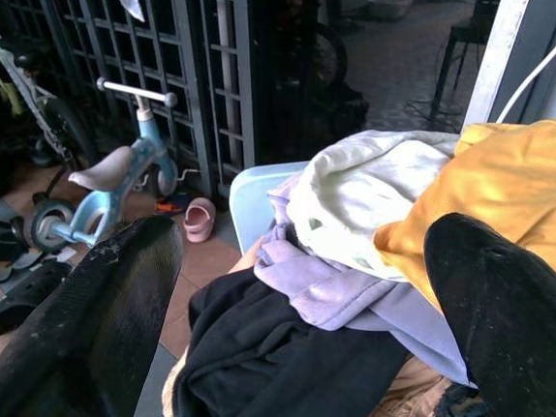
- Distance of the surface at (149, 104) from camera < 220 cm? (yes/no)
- yes
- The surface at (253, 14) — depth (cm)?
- 100.4 cm
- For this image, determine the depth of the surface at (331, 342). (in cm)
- 27.7 cm
